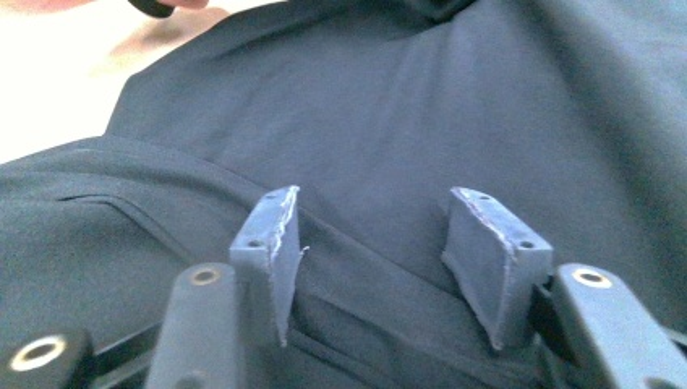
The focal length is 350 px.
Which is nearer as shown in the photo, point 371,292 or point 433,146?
point 371,292

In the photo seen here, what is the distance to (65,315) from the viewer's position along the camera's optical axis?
100mm

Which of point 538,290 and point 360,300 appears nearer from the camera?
point 538,290

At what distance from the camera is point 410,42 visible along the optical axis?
18.8 cm

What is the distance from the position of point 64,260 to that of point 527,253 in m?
0.13

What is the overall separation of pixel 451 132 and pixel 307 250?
0.08m

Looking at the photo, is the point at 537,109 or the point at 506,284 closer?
the point at 506,284

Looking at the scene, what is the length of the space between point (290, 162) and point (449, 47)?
10.1 centimetres

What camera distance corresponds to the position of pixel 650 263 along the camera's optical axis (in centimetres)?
9.9

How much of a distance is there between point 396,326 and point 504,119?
104 mm

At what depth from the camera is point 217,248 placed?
11.7 centimetres

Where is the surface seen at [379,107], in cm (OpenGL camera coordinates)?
(1.8, 4.1, -16.8)

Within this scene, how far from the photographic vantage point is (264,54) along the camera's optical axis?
0.620 feet

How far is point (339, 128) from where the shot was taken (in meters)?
0.17

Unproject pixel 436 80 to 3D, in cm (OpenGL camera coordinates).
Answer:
(4.5, 5.5, -17.0)

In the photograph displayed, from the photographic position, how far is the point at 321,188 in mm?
141

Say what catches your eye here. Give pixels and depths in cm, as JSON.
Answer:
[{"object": "cloth", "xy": [405, 104], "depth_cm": 16.7}]

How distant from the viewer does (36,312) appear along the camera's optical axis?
102mm
